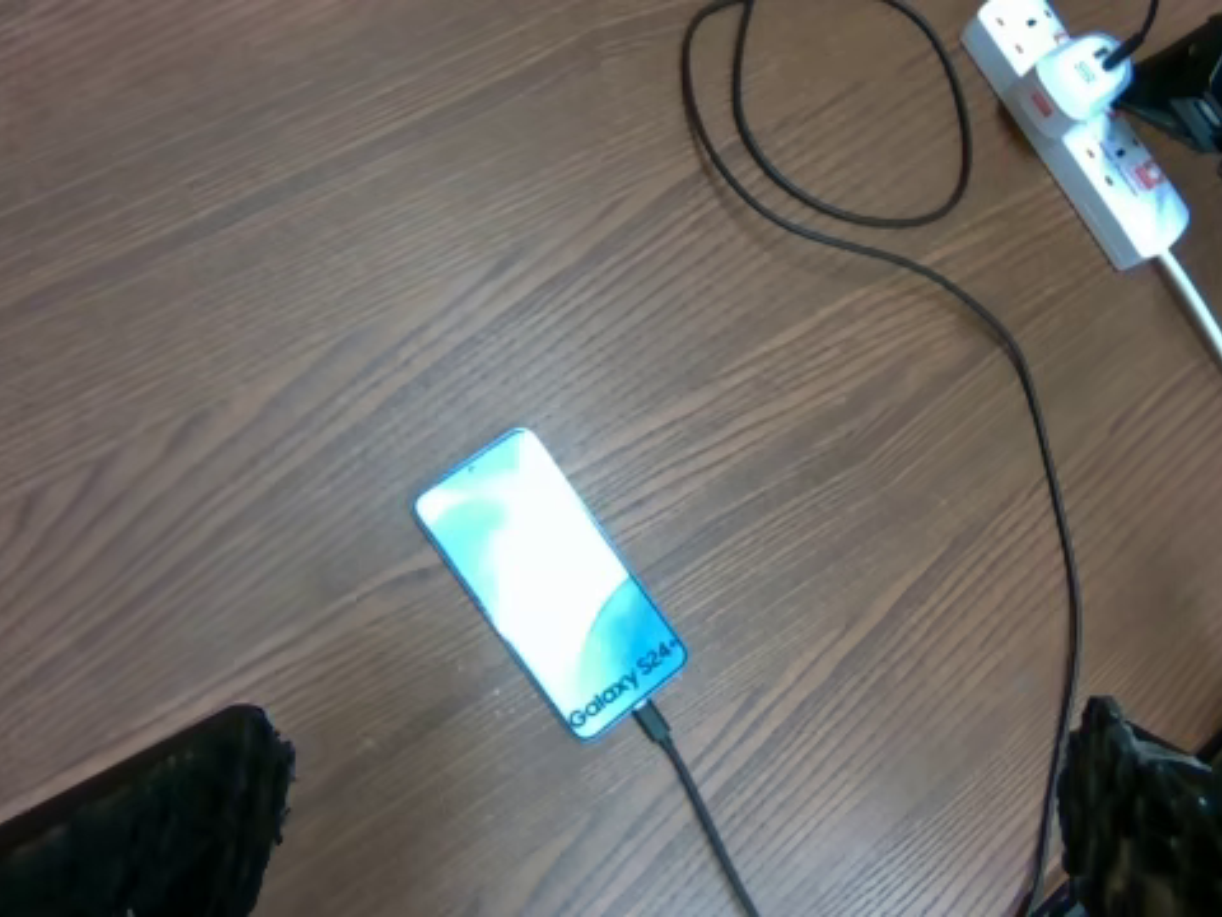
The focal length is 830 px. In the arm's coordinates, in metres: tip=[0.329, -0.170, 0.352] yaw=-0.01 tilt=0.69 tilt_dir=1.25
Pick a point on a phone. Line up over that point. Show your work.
Phone: pixel (505, 518)
Where the gripper would land: (510, 651)
Offset right in the picture ≈ -0.007 m
Offset up in the picture ≈ 0.070 m
Picture right, in the arm's axes = (cos(yaw), sin(yaw)) = (cos(-0.01), sin(-0.01)) = (1.000, -0.010)
Picture up, in the arm's axes = (-sin(yaw), cos(yaw)) = (0.010, 1.000)
Move = offset right × picture right + offset up × picture up = -0.007 × (1.000, -0.010) + 0.070 × (0.010, 1.000) = (-0.006, 0.070) m
New position = tip + move = (0.329, -0.170) + (-0.006, 0.070) = (0.323, -0.100) m
Length of the move = √((-0.006)² + 0.070²) = 0.070 m
Already lined up (within 0.02 m)? 0.070 ≥ 0.02, so no
